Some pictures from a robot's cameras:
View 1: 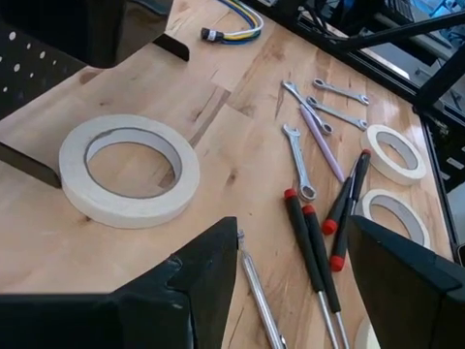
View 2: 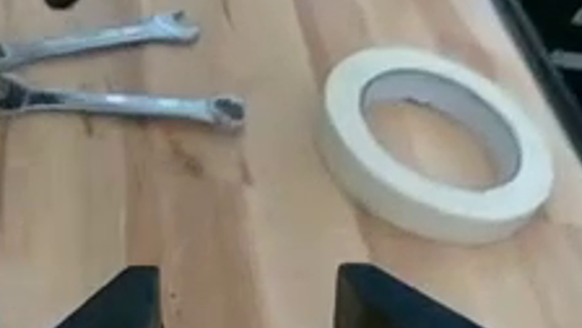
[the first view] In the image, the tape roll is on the left.
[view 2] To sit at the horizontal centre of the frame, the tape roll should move left.
